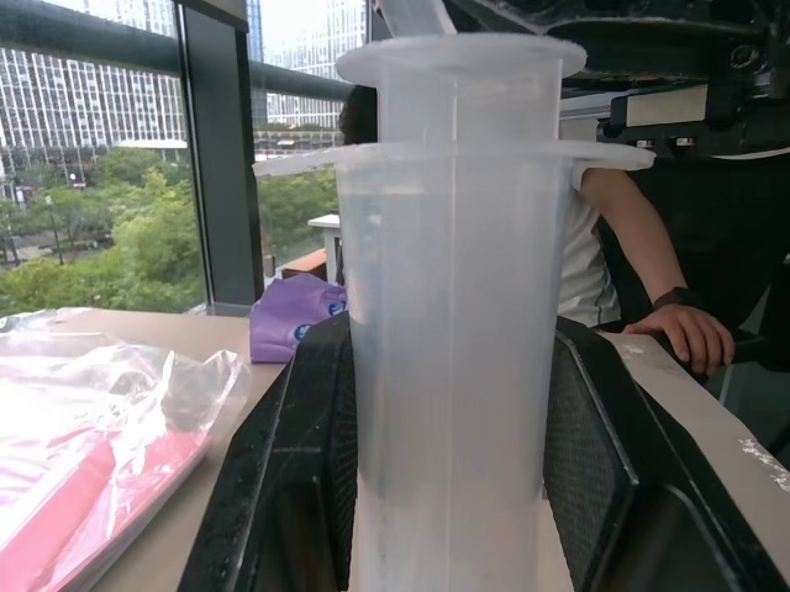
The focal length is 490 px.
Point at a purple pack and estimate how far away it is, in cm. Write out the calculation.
Location: (300, 301)
Endpoints: (251, 348), (325, 281)
Size in pixels = sqrt((325 - 251)^2 + (348 - 281)^2) = 100 px
Real size ≈ 9.7 cm
Depth = focal length * real size / size in pixels = 490 * 9.7 / 100 = 47.5 cm
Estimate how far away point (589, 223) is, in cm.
91.3
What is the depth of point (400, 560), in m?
0.09
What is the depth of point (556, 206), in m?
0.07
